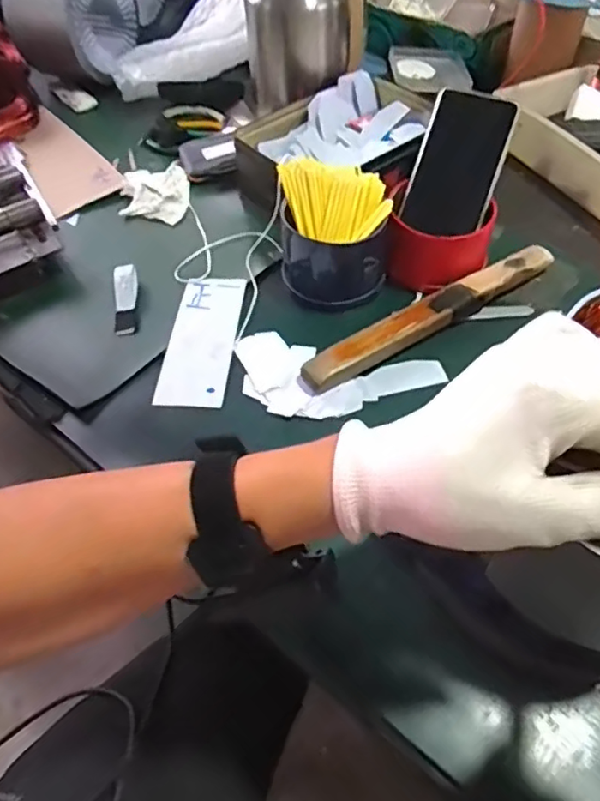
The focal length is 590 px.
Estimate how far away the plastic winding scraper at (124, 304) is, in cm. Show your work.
Edges: (124, 265), (127, 335)
True span ≈ 6.6 cm
Span in pixels = √((127 − 124)² + (335 − 265)²) = 70 px
Depth = focal length × true span ÷ span in pixels = 590 × 6.6 ÷ 70 = 55.6 cm
